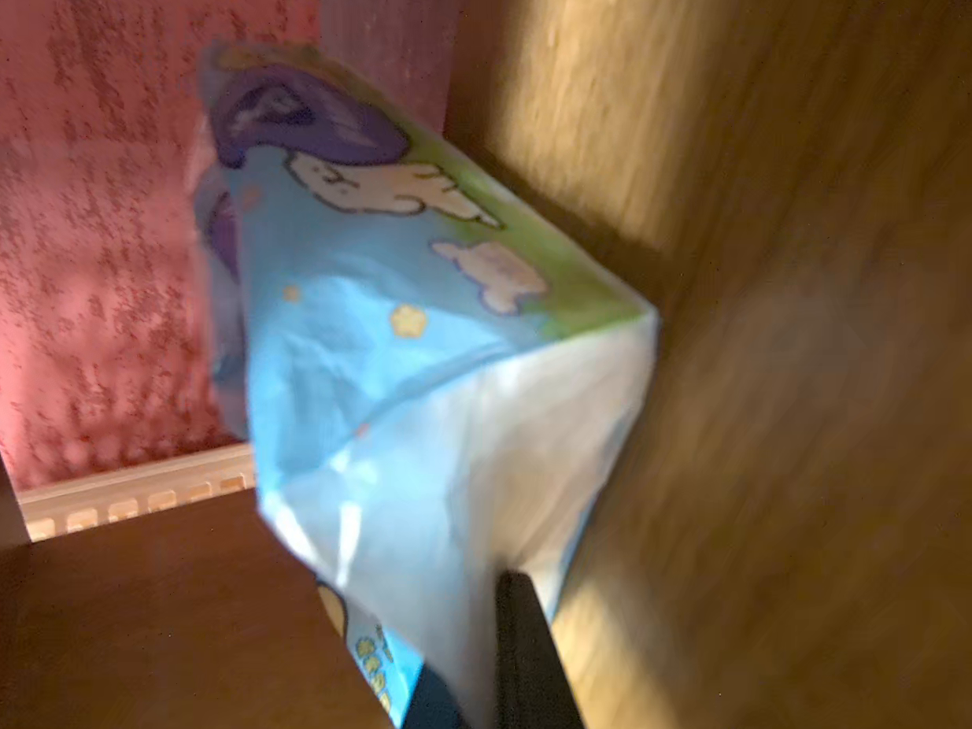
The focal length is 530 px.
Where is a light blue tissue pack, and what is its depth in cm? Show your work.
Location: (429, 275)
Opposite edges: (258, 506), (509, 192)
Apparent size = √((509 − 258)² + (506 − 192)²) = 402 px
Physical size ≈ 6.2 cm
Depth = focal length × physical size / apparent size = 530 × 6.2 / 402 = 8.2 cm
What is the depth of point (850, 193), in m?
0.061
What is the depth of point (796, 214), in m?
0.068
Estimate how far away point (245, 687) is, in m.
0.237
